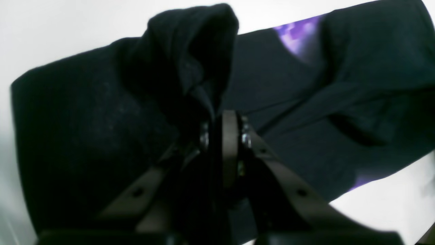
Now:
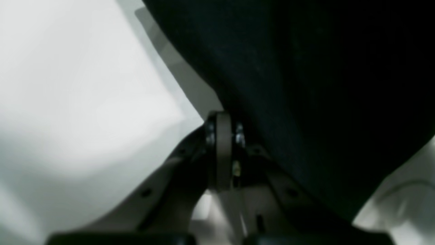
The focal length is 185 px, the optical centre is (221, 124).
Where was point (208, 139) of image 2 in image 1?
on the gripper
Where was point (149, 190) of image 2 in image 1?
on the gripper
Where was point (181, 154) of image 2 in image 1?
on the gripper
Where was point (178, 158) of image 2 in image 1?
on the gripper
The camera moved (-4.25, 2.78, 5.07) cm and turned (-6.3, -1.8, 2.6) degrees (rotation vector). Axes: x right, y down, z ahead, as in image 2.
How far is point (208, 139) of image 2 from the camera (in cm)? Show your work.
Match in image 1: it moves with the camera, so can't triangulate
Estimated depth ≈ 9.5 cm
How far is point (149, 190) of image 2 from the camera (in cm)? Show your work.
Match in image 1: it moves with the camera, so can't triangulate
Estimated depth ≈ 6.5 cm
